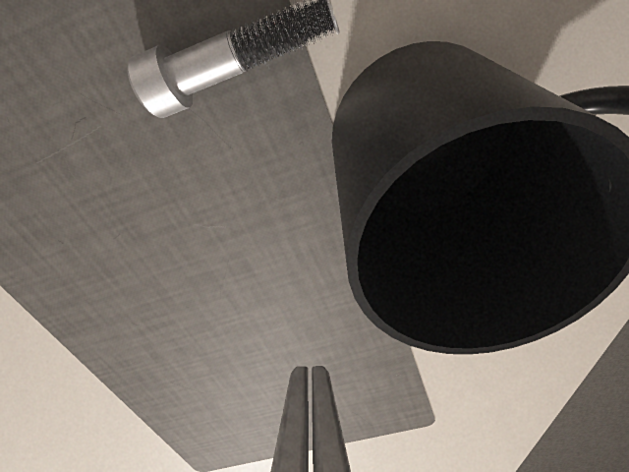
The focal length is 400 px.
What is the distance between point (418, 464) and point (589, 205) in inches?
12.19

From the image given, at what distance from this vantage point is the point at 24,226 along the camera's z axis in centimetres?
21.4

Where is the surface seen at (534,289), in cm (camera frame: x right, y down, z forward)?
(7.7, 1.9, 14.1)

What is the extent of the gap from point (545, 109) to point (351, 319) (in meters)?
0.18

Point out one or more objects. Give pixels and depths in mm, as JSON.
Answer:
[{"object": "mug", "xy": [479, 200], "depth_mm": 191}, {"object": "bolt", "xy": [223, 56], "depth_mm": 150}]

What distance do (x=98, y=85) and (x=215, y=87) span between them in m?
0.05

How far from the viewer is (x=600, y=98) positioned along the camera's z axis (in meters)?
0.15

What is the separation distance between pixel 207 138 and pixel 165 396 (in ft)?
0.67

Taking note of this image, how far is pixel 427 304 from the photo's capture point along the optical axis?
15.0 centimetres

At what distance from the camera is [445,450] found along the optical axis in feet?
1.13

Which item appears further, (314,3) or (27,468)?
(27,468)

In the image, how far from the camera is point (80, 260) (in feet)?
0.74

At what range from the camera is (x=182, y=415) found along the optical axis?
31.1 cm

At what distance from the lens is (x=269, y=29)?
0.15m

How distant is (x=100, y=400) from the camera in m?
0.30

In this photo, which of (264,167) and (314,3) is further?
(264,167)

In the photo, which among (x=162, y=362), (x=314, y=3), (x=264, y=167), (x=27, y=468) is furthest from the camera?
(x=27, y=468)

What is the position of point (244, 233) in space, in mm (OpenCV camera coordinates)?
(-38, -1, 218)
